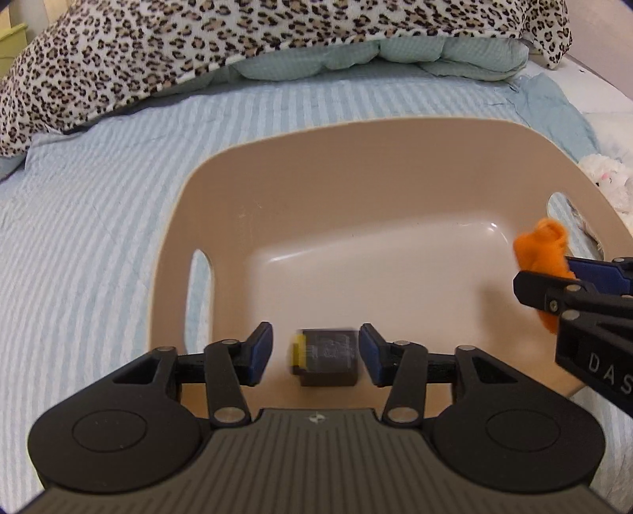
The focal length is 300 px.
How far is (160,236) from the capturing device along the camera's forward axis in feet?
0.93

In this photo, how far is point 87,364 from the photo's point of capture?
20.0cm

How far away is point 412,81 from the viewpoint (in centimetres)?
48.5

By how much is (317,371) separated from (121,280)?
0.22 metres

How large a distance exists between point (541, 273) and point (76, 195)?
0.55m

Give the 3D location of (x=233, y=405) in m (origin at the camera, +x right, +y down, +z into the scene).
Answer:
(-0.020, 0.036, 0.063)

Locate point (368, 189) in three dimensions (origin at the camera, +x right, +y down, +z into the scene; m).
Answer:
(0.042, -0.057, 0.239)

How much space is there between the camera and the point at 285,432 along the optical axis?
0.178 feet

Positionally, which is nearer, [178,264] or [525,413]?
[525,413]

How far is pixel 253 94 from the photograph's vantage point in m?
0.47

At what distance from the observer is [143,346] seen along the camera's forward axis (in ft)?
0.70

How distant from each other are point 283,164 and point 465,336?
19.7 centimetres

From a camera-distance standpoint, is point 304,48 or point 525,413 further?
point 304,48

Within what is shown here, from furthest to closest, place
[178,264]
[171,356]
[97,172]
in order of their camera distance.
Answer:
[97,172]
[178,264]
[171,356]

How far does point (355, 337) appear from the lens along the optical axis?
7.52 inches

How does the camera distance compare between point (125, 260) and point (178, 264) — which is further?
point (125, 260)

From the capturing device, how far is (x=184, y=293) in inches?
6.01

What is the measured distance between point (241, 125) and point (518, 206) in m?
0.39

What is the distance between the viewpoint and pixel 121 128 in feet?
1.46

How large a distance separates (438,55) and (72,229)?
0.74 metres

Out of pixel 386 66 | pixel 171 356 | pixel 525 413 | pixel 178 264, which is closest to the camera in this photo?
pixel 525 413

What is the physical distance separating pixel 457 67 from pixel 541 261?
622mm

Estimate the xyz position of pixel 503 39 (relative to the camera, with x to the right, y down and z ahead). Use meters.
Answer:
(0.390, -0.459, 0.395)
